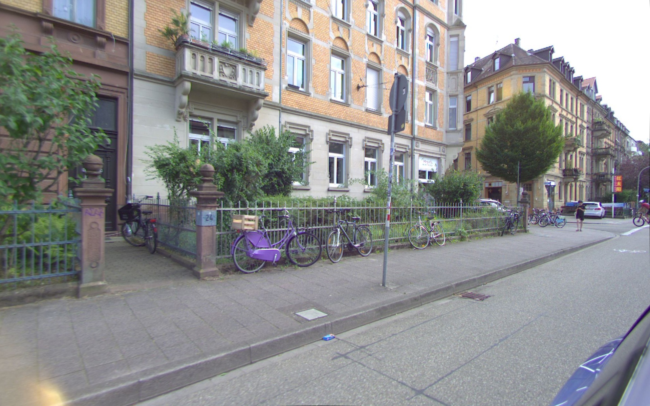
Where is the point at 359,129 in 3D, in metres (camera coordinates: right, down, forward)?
(1.91, -3.34, 16.82)

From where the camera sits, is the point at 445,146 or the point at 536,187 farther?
the point at 536,187

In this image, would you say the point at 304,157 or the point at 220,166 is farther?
the point at 304,157

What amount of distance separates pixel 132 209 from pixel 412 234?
743 cm

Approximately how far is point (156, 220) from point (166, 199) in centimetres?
61

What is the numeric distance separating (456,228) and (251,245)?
800 centimetres

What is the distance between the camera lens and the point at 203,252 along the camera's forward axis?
5619mm

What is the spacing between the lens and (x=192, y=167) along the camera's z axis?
854 centimetres

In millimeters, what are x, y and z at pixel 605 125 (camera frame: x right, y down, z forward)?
(41490, -10351, 49031)

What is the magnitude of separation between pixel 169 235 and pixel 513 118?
24184 mm

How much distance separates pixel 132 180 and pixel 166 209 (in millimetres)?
3697

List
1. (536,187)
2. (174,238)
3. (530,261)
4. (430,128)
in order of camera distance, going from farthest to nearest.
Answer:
(536,187)
(430,128)
(530,261)
(174,238)

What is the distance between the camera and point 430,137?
20.6m

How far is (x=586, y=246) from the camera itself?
12.0 meters

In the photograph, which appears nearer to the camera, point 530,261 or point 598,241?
point 530,261

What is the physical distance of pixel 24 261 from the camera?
540 centimetres

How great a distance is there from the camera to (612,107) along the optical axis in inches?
2273

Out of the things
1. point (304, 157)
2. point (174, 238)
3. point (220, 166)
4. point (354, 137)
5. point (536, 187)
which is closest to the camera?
point (220, 166)

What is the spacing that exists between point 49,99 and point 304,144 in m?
10.7

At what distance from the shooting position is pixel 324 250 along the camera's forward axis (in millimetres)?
7476

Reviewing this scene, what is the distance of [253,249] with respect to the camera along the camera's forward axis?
19.8 ft

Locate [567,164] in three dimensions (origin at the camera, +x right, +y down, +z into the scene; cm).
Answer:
(2956, -396, 4024)

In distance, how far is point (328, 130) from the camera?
1553cm
